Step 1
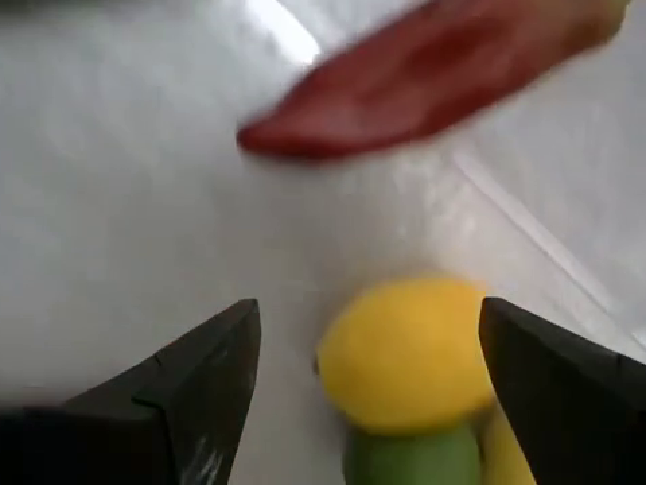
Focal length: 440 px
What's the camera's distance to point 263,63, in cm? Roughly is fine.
18cm from the camera.

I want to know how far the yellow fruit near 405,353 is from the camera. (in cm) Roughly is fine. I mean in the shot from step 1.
The camera is 15cm from the yellow fruit near 405,353.

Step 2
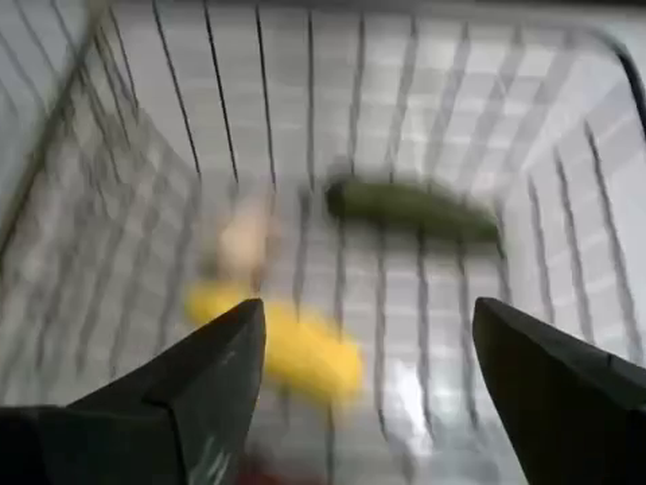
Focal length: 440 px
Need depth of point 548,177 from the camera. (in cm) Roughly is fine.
Point 548,177 sits about 36cm away.

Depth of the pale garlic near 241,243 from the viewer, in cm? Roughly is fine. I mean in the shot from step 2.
It's 32cm away.

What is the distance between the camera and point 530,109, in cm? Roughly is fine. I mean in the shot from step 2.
Its depth is about 39cm.

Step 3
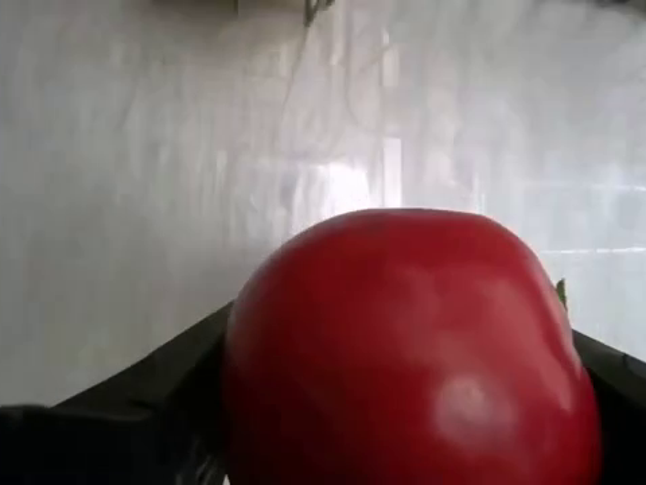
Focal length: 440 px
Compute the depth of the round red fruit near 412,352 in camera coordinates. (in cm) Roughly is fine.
Estimated at 6cm.

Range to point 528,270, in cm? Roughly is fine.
7cm, roughly.

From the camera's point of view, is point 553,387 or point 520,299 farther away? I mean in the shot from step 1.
Looks like point 520,299.

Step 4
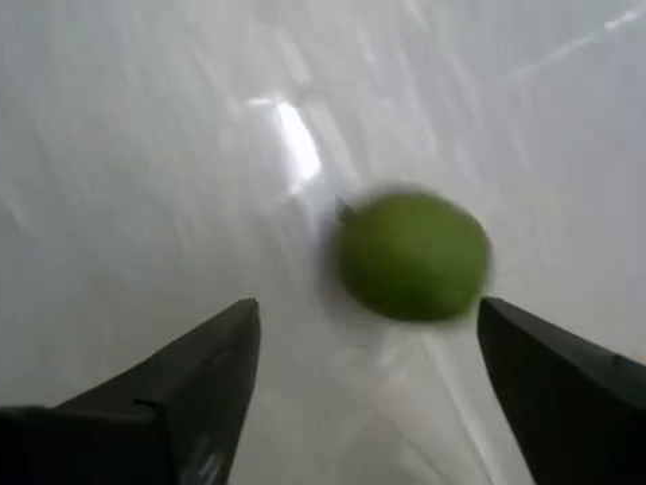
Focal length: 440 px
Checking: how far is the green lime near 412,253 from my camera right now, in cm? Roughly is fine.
15cm from the camera.

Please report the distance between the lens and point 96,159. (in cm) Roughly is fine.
18cm from the camera.

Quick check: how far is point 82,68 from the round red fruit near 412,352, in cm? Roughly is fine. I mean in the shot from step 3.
It's about 15cm.

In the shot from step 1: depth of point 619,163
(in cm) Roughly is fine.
Maybe 20cm.

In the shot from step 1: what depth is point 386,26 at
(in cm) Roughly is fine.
16cm, roughly.

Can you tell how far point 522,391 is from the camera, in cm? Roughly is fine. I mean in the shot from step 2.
8cm from the camera.

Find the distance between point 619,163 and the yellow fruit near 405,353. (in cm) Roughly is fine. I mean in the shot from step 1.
roughly 14cm

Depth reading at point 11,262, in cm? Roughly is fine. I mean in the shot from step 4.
Point 11,262 sits about 17cm away.

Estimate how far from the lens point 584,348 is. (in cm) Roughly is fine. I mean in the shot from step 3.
That's 8cm.

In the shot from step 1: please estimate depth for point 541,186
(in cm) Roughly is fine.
The depth is 20cm.

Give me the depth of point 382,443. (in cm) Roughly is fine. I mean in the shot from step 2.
Maybe 27cm.

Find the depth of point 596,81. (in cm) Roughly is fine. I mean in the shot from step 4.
Roughly 23cm.

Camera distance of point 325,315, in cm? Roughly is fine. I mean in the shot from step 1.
21cm.

